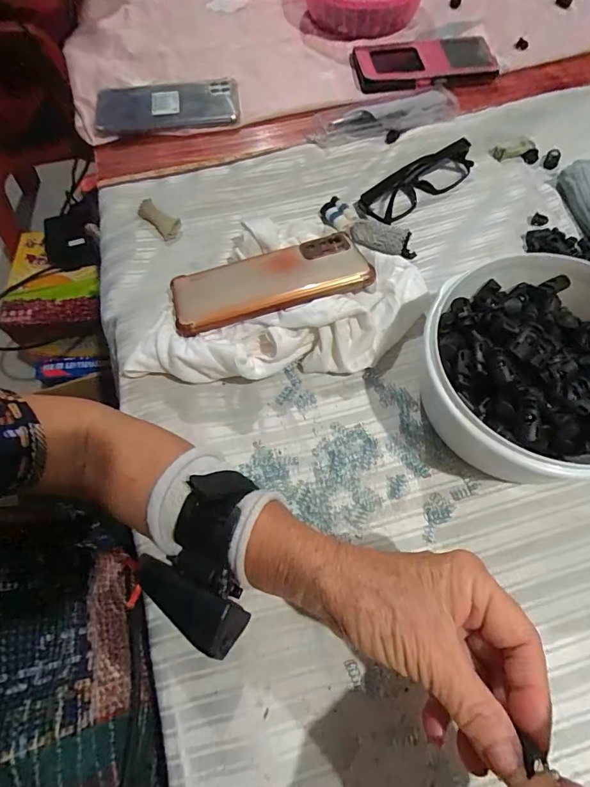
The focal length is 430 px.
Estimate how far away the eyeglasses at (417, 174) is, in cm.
42.6
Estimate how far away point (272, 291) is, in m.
0.36
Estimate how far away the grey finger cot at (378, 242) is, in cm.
40.2
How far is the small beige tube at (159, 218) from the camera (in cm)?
41.9
